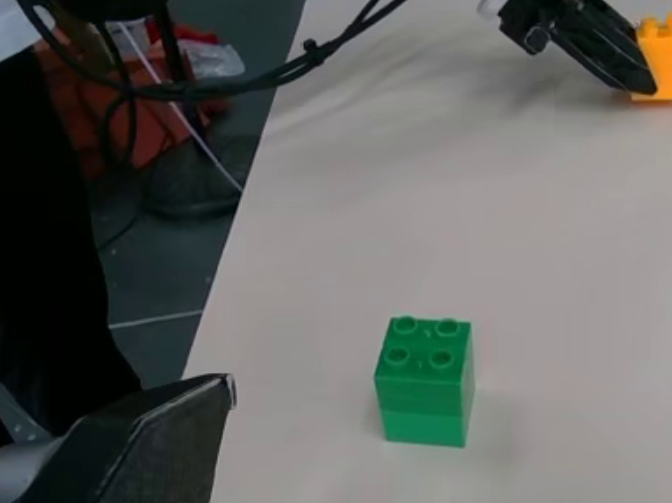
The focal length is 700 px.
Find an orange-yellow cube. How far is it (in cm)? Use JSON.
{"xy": [665, 56], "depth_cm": 42.1}
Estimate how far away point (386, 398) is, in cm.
24.9
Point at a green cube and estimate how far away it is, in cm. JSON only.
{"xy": [427, 375], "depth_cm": 24.1}
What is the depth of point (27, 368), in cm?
79.5
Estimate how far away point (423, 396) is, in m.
0.245
